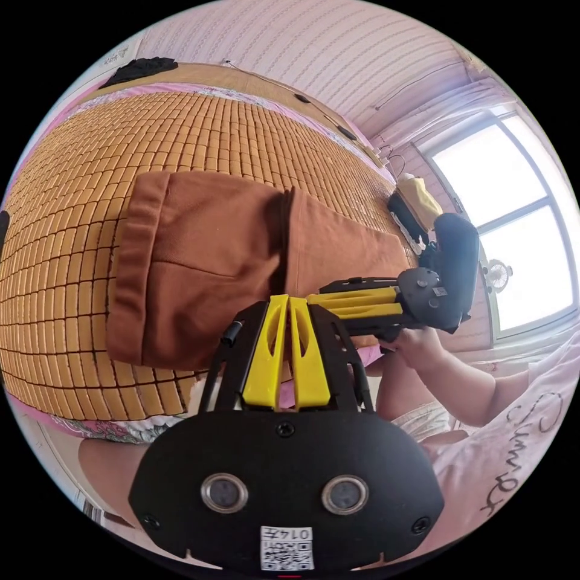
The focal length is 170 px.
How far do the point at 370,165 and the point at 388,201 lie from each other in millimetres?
331

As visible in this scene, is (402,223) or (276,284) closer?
(276,284)

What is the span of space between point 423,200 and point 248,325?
2.557ft

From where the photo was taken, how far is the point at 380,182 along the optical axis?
69.5 centimetres

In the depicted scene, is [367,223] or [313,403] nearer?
[313,403]

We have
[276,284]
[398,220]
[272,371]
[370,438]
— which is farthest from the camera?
[398,220]

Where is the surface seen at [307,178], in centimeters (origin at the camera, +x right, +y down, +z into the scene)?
(3.2, -27.5, 34.3)

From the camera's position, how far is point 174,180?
0.122 m

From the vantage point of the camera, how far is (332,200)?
368 mm

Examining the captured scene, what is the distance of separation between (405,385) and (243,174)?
21.68 inches

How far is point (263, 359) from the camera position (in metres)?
0.075

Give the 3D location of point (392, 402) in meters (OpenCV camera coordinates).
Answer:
(0.219, 0.237, 0.293)

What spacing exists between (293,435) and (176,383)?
15.2cm

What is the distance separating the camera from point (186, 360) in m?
0.134

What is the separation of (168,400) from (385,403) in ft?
1.332

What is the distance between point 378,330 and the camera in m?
0.135

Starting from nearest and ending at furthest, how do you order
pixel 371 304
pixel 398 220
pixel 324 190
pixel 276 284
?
pixel 371 304 < pixel 276 284 < pixel 324 190 < pixel 398 220

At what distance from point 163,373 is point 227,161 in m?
0.334

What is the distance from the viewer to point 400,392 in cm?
30.3

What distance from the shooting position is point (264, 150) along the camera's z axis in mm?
292

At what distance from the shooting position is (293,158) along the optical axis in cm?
33.7

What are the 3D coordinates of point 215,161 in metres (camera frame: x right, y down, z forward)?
(-0.134, -0.231, 0.220)

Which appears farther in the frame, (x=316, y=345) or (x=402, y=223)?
(x=402, y=223)
